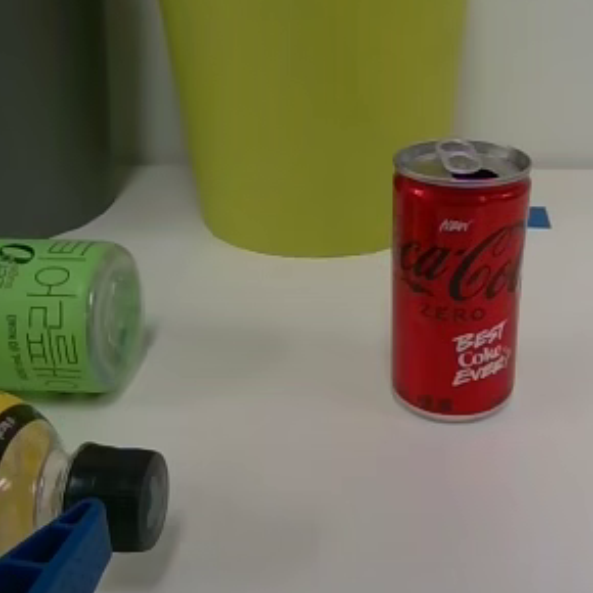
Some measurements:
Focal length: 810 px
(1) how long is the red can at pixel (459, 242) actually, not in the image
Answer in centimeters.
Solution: about 11 centimeters
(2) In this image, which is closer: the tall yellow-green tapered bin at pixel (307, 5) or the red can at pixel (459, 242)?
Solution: the red can
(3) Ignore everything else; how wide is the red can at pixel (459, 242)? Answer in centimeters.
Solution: about 5 centimeters
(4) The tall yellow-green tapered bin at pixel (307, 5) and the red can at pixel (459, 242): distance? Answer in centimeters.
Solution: about 18 centimeters
